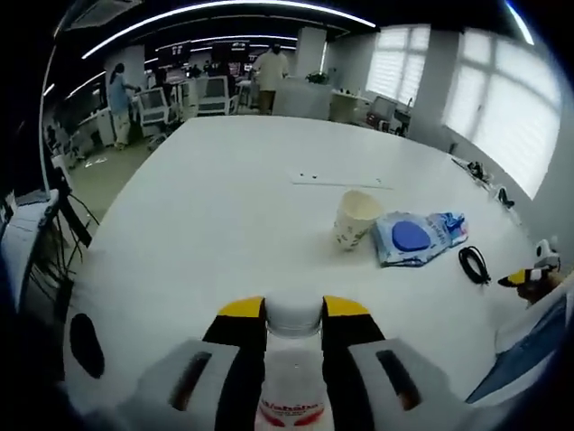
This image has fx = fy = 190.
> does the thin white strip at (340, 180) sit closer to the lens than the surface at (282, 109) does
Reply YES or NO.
YES
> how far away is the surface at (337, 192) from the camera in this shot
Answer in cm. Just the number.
42.3
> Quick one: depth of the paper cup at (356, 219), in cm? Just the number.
24.5
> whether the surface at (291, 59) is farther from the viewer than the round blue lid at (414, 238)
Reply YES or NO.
YES
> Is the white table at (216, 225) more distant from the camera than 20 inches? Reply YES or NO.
NO
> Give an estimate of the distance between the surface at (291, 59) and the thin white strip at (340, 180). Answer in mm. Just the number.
5728
